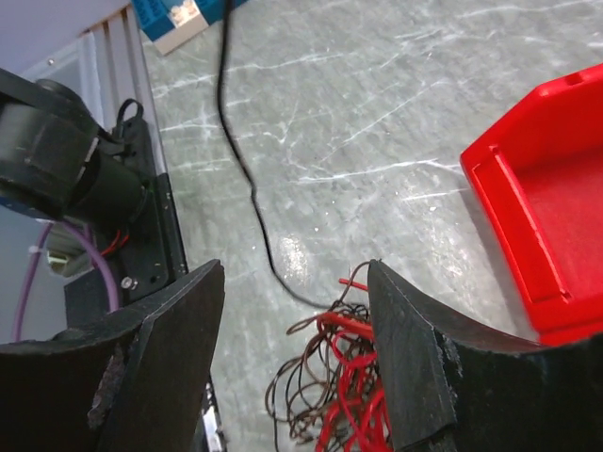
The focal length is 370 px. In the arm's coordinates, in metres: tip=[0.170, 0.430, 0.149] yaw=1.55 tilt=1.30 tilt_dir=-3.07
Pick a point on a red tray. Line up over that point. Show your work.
Red tray: pixel (534, 169)
Where the gripper would land: (356, 316)
Gap right in the image ≈ 0.130 m
Gap up in the image ≈ 0.096 m
Image right, in the arm's axes = (cos(yaw), sin(yaw)) = (cos(1.55), sin(1.55)) = (0.021, 1.000)
Image up, in the arm's axes = (-sin(yaw), cos(yaw)) = (-1.000, 0.021)
Move = gap right × image right + gap up × image up = 0.130 × (0.021, 1.000) + 0.096 × (-1.000, 0.021) = (-0.093, 0.132) m
Target = tip + move = (0.170, 0.430) + (-0.093, 0.132) = (0.077, 0.562) m
Distance to move = √((-0.093)² + 0.132²) = 0.161 m
Already lined up (within 0.02 m)? 0.161 ≥ 0.02, so no
